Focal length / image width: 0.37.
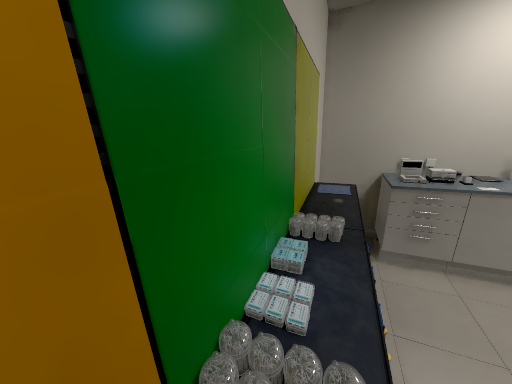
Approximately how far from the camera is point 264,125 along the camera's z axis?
61.2 cm

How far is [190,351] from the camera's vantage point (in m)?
0.364

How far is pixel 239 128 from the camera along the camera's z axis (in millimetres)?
468

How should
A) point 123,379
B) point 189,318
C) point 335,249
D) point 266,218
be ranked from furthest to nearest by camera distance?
point 335,249, point 266,218, point 189,318, point 123,379

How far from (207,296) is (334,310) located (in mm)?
390

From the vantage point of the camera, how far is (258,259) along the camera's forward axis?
65.5cm

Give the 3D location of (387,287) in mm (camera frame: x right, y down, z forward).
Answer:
(1246, 905, 1917)

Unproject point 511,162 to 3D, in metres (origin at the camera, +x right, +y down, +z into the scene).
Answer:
(2.589, -0.299, 2.051)

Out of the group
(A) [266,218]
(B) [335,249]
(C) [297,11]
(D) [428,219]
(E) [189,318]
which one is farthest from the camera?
(D) [428,219]

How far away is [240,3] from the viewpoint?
0.427m

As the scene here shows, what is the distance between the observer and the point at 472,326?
59.94 inches

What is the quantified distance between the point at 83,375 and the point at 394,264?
2708mm

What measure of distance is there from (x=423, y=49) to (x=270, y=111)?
247.9cm

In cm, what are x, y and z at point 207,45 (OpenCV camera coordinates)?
(-8.2, -24.7, 34.1)

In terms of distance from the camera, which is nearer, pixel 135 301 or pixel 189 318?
pixel 135 301

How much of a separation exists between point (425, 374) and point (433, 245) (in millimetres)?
1217

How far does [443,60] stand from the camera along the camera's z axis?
2026mm

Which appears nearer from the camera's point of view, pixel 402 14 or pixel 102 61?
pixel 102 61

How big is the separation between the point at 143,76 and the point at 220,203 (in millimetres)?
247

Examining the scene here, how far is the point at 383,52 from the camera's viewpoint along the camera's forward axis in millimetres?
2185

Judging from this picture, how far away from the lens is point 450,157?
2223mm

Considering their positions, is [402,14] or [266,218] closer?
[266,218]

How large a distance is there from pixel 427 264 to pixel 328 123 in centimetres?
192.7
